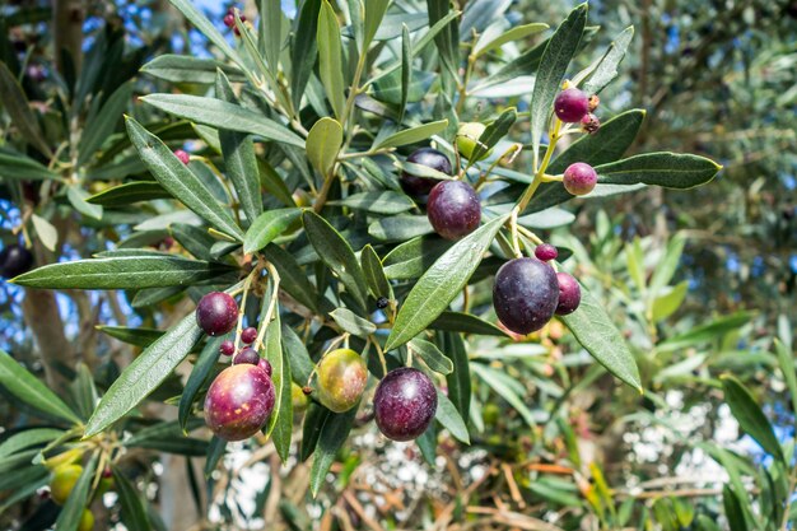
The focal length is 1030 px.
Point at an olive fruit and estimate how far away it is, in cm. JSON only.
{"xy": [525, 294], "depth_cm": 27.9}
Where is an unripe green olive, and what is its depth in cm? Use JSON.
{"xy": [341, 380], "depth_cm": 31.2}
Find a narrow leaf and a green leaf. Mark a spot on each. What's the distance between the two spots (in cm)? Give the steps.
Narrow leaf: pixel (441, 284), depth ≈ 28.2 cm
Green leaf: pixel (122, 271), depth ≈ 30.2 cm
Difference in the image plane ≈ 9.2 cm
Depth difference = 30.2 − 28.2 = 2.0 cm
Total distance = √(difference in the image plane² + depth difference²) = √(9.2² + 2.0²) = 9.4 cm
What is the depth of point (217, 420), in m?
0.281
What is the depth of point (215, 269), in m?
0.329
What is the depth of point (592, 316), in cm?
31.1
